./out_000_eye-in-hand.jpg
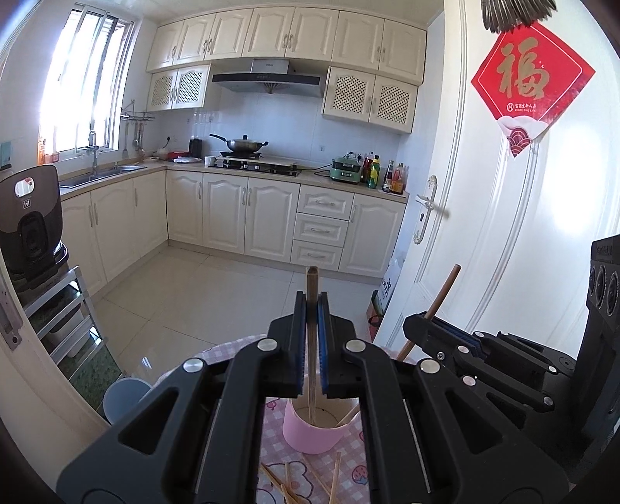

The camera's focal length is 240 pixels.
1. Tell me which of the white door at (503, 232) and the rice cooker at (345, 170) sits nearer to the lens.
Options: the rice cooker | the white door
the white door
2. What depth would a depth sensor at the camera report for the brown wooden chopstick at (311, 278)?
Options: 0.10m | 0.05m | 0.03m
0.10m
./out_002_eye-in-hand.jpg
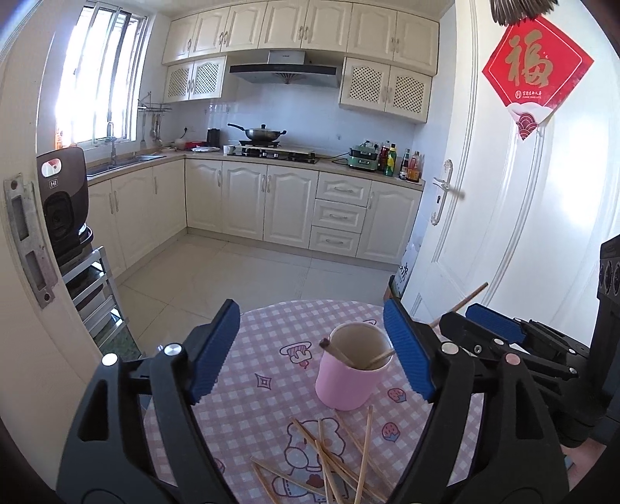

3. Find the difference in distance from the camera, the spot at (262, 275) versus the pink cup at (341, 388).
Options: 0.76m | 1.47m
1.47m
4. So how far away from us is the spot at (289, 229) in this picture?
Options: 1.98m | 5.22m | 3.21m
1.98m
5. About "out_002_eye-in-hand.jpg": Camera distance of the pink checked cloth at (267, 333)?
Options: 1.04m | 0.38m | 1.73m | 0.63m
0.38m
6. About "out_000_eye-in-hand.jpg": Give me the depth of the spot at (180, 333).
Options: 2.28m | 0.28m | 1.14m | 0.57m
1.14m
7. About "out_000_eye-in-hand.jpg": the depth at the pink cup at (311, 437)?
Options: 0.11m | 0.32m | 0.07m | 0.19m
0.19m
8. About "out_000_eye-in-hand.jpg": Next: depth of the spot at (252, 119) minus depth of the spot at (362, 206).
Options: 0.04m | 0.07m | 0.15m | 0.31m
0.31m
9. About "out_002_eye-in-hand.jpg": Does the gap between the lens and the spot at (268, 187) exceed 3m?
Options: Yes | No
No
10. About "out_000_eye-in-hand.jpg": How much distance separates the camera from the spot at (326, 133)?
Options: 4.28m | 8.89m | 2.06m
2.06m
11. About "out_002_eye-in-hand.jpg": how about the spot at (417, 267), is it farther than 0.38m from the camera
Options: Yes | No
Yes
